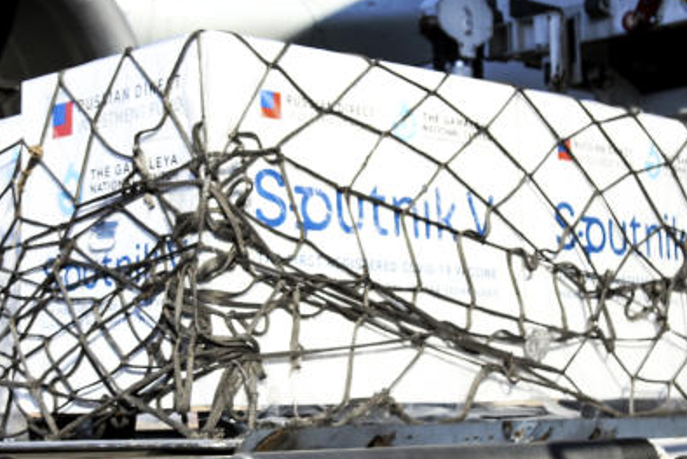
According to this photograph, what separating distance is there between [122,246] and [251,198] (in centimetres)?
39

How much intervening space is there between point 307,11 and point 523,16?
6.14 ft

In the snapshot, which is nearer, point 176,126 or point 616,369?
point 176,126

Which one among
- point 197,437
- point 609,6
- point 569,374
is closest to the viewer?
point 197,437

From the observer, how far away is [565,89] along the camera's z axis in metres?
6.54

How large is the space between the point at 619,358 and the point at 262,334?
1.38 meters

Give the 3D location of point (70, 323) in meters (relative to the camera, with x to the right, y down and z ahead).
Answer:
(-0.72, 0.25, 4.27)

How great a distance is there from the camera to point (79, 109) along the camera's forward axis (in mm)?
4369

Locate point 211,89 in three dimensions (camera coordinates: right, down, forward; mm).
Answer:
(-325, -344, 3976)

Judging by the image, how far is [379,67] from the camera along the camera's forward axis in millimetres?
4377

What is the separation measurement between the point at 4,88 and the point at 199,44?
8.69 feet

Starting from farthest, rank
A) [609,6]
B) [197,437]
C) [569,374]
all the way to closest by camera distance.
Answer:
1. [609,6]
2. [569,374]
3. [197,437]

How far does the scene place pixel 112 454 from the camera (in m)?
3.33

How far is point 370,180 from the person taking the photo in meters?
4.32

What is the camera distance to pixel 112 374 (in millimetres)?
4104

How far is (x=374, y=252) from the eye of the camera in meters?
4.29

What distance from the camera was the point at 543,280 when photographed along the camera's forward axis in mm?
4730

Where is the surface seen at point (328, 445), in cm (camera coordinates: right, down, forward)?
(-3, 47, 359)

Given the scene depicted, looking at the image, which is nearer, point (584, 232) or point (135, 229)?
point (135, 229)

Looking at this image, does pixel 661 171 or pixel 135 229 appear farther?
pixel 661 171

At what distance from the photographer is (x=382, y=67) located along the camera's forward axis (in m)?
4.36

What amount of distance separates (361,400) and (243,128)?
740 mm

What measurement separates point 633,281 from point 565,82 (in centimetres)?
160
